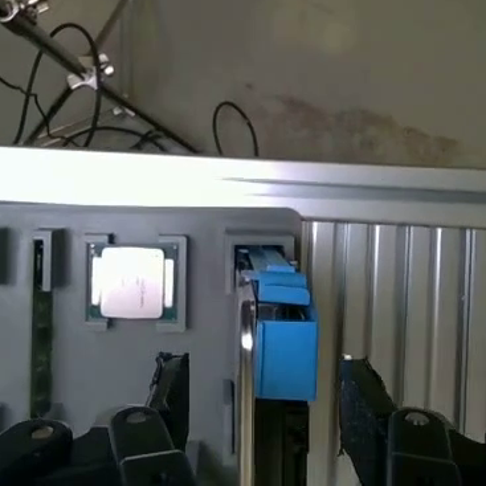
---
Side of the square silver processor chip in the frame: left.
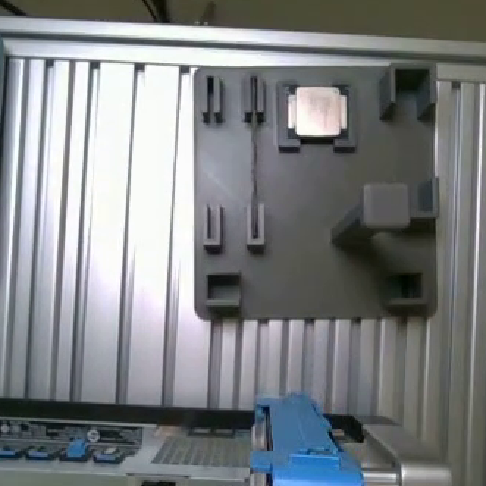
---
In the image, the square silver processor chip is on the right.
